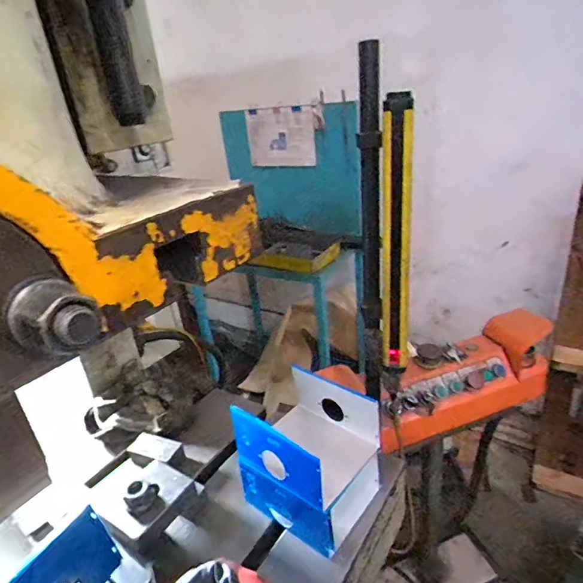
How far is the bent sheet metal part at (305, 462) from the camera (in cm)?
58.1
